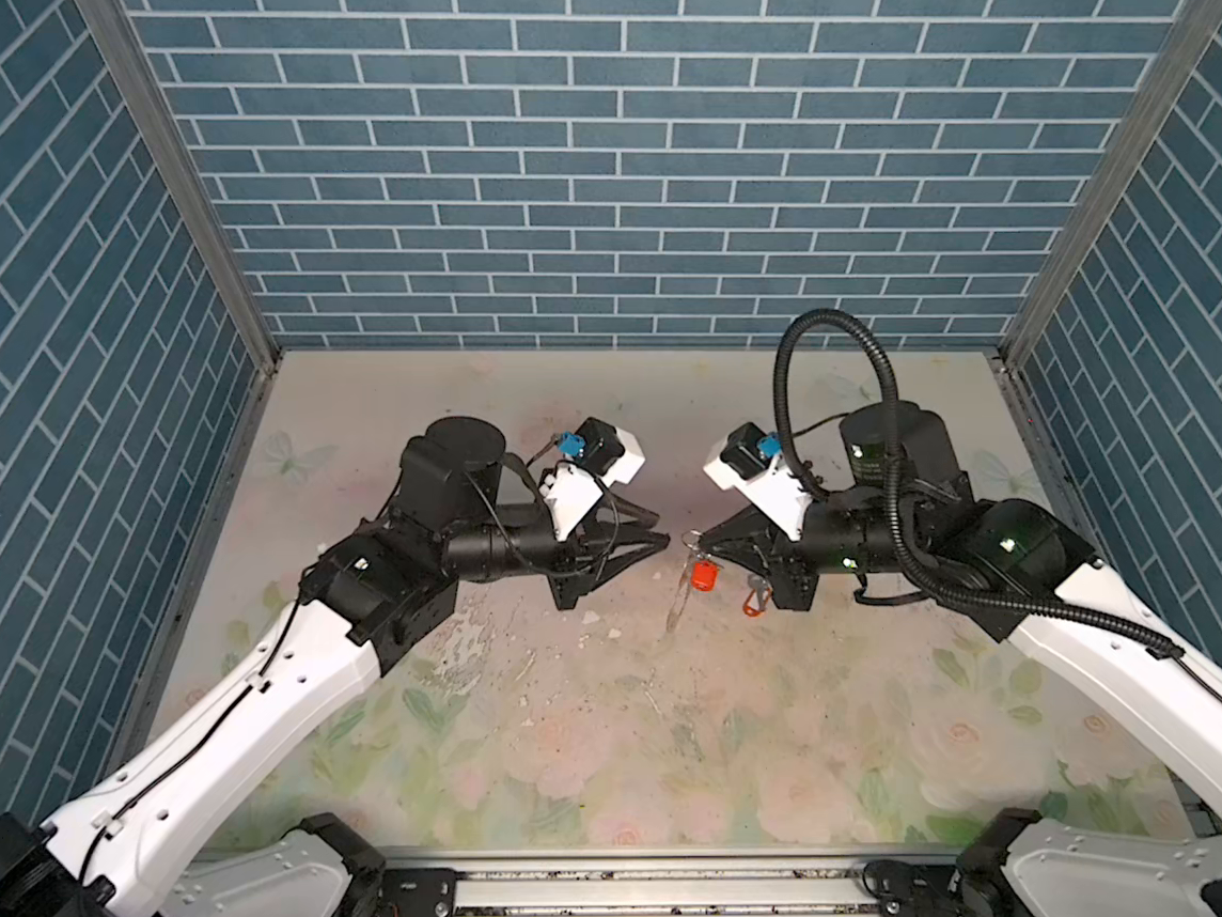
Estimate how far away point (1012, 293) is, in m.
1.19
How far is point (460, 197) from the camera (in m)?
1.06
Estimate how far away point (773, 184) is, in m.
1.04
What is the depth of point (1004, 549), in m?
0.50
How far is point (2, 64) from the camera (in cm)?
73.1
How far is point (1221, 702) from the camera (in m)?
0.44
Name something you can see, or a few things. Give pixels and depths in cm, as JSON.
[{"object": "aluminium base rail", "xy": [670, 906], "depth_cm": 76.6}]
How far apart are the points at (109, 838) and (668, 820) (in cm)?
55.3
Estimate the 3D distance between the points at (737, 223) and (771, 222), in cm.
4.8
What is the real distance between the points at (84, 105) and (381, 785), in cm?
79.4
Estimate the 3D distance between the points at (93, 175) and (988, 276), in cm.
116.8
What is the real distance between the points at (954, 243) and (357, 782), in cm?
102.9
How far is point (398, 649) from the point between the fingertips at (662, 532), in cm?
23.9
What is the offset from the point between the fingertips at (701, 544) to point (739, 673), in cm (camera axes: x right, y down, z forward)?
6.9, 18.4, 21.6
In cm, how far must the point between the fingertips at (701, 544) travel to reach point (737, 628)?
29.4
